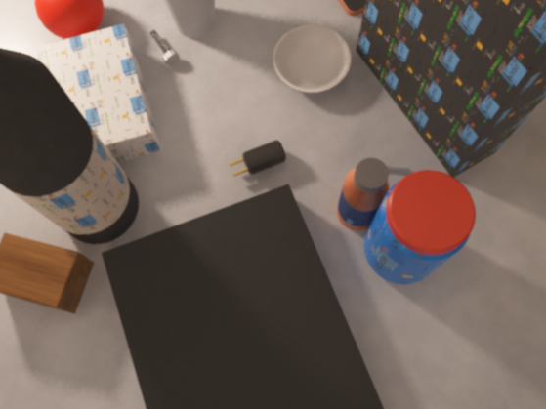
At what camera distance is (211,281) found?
54.6cm

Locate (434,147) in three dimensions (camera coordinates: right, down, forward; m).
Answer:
(0.180, -0.063, 0.615)

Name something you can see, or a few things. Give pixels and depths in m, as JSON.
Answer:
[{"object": "box", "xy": [105, 89], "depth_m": 0.605}, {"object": "charger", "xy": [262, 157], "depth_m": 0.600}, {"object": "bowl", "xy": [312, 59], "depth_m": 0.663}, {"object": "bolt", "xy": [168, 54], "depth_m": 0.652}]

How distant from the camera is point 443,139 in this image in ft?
1.920

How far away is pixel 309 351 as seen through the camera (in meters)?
0.523

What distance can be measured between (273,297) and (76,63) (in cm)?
34.2

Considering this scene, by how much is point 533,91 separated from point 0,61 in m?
0.408

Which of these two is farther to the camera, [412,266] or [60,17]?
[60,17]

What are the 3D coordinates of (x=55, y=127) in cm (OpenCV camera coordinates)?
(-15.7, -5.6, 39.4)

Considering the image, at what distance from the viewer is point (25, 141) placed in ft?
1.240

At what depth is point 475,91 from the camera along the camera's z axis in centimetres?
49.1

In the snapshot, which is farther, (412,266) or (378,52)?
(378,52)

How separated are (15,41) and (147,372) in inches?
17.65

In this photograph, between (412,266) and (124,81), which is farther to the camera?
(124,81)

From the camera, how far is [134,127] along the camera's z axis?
1.934 ft

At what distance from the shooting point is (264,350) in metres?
0.524

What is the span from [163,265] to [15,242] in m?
0.150

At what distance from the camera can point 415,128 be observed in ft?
2.072
